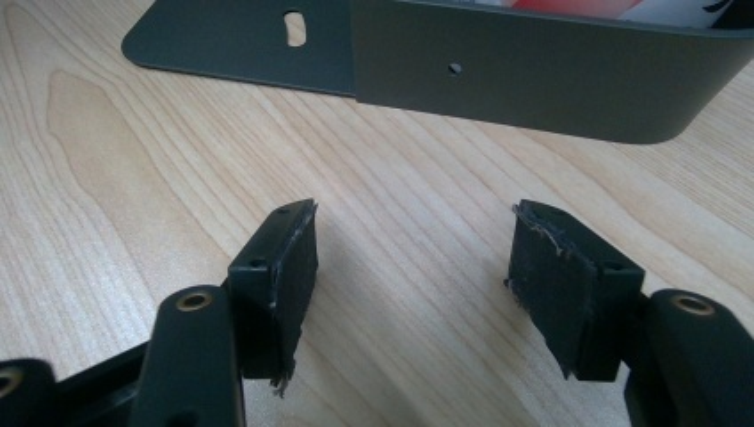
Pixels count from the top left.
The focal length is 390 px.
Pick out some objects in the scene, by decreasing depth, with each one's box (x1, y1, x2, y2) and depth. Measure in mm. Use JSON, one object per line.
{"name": "black metal bookend", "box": [123, 0, 754, 144], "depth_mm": 112}
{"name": "black metal bookend", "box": [0, 199, 318, 427], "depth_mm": 57}
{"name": "black metal bookend", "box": [507, 201, 754, 427], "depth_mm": 54}

